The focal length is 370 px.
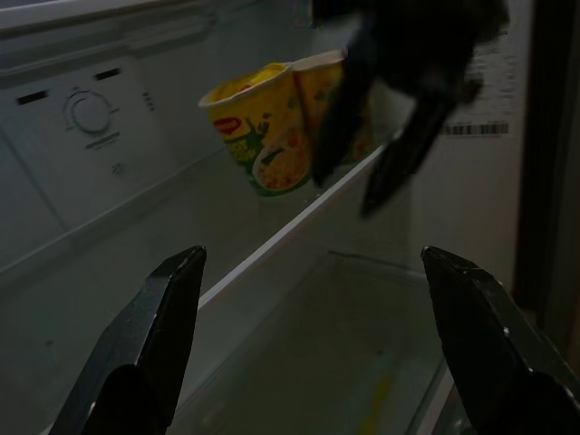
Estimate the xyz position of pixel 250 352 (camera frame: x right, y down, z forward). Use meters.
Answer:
(-0.061, 0.193, 0.524)

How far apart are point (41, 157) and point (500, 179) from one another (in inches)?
19.19

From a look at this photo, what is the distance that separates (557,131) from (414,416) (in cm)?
33.7

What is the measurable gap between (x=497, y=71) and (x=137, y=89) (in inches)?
15.72

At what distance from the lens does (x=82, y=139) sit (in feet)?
1.382

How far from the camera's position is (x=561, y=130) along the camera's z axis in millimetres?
329

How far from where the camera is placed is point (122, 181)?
1.519 ft

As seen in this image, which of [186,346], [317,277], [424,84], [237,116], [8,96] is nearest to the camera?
[186,346]

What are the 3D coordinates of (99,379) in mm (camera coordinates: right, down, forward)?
(-33, 28, 62)

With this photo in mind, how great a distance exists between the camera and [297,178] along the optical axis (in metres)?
0.352

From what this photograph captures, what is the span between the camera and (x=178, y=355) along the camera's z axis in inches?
3.13

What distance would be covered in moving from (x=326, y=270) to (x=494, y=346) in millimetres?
553

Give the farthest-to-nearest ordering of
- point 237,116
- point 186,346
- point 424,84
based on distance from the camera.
point 237,116 → point 424,84 → point 186,346

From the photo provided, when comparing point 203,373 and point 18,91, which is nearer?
point 18,91

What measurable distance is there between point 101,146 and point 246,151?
0.218 m

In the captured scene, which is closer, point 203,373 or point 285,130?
point 285,130

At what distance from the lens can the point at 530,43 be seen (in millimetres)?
307

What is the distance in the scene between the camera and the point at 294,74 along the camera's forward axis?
1.052 ft

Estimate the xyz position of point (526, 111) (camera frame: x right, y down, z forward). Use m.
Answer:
(0.213, -0.096, 0.335)

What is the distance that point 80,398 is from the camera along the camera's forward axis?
0.060 meters

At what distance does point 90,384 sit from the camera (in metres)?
0.062

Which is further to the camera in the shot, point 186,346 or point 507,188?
point 507,188

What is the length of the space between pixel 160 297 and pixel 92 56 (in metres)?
0.437
